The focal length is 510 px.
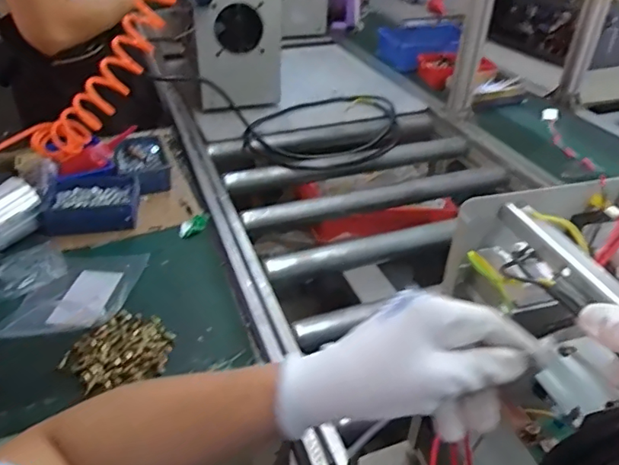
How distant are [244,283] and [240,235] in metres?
0.142

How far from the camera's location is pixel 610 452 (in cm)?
28.5

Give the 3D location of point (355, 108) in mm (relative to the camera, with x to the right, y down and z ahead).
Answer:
(119, -318, 1313)

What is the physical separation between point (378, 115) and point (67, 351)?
0.946 m

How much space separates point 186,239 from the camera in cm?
83.1

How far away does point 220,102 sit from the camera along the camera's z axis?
127.2 cm

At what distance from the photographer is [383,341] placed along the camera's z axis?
29.7cm

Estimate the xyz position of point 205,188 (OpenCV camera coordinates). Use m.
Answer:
(-0.199, -0.084, 0.983)

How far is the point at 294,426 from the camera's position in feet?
1.000

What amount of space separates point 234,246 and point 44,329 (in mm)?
300

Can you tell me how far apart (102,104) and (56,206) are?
0.683ft

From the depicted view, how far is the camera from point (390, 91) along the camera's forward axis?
4.867 ft

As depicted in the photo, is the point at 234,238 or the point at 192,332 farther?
the point at 234,238

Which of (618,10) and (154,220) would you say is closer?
(154,220)

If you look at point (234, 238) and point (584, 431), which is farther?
point (234, 238)

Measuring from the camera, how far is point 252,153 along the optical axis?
120.3cm

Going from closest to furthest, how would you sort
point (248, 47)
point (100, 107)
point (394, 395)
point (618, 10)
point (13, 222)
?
point (394, 395) < point (13, 222) < point (100, 107) < point (248, 47) < point (618, 10)

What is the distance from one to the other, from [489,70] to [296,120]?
0.612 metres

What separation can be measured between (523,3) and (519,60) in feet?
0.740

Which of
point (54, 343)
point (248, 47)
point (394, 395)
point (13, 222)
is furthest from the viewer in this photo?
point (248, 47)

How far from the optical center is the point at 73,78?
1.148m

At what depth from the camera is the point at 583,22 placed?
50.11 inches

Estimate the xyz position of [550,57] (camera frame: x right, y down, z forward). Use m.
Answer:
(0.903, -0.654, 1.913)
